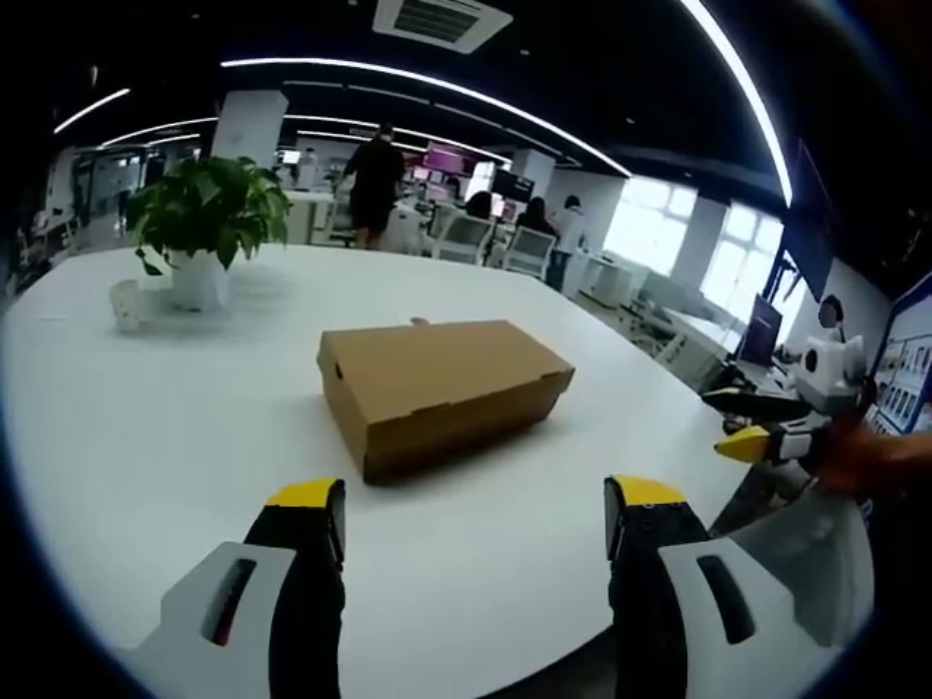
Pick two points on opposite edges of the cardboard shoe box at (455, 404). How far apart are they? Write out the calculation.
Actual size ≈ 16.4 cm
Opposite edges: (434, 325), (467, 449)
Size in the image = sqrt((467 - 434)^2 + (449 - 325)^2) = 128 px
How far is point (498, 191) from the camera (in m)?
3.775
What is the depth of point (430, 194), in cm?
334.3
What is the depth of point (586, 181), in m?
5.974
